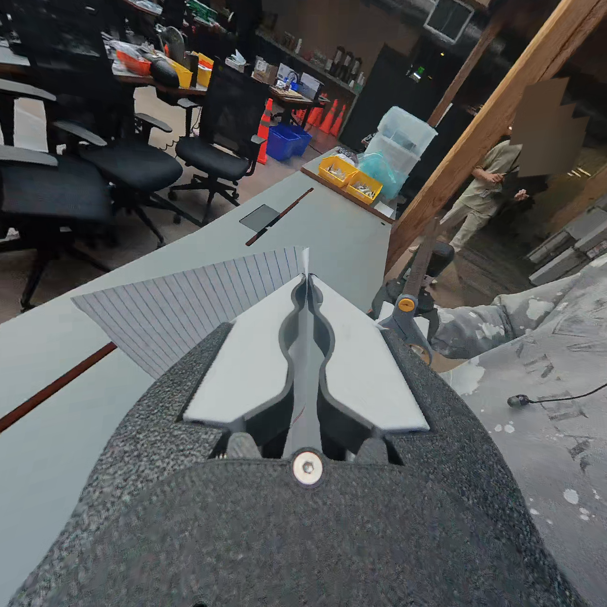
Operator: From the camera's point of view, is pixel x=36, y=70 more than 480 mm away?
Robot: Yes.
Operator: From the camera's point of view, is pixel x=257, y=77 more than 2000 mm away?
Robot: Yes.
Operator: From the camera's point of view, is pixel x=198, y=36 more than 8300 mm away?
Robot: No.
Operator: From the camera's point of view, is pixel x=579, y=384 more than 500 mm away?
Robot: No.
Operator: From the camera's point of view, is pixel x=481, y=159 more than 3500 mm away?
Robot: No.
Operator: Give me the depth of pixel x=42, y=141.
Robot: 1944 mm.
